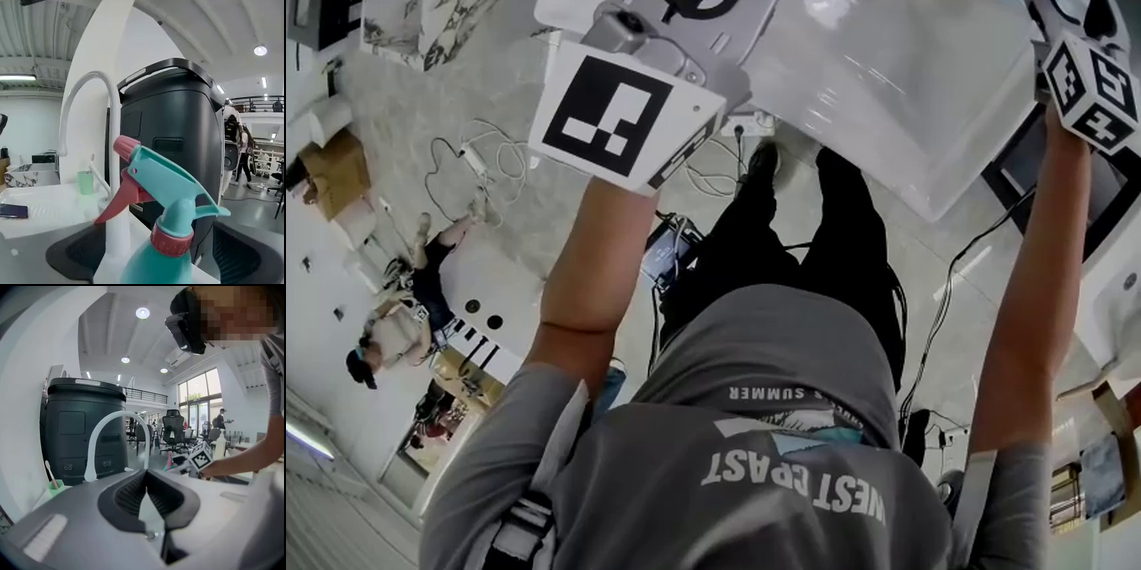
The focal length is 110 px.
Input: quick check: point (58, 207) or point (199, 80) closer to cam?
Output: point (58, 207)
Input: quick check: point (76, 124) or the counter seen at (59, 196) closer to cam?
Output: the counter seen at (59, 196)
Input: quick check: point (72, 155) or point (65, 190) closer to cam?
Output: point (65, 190)
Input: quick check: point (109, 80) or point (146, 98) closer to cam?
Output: point (109, 80)
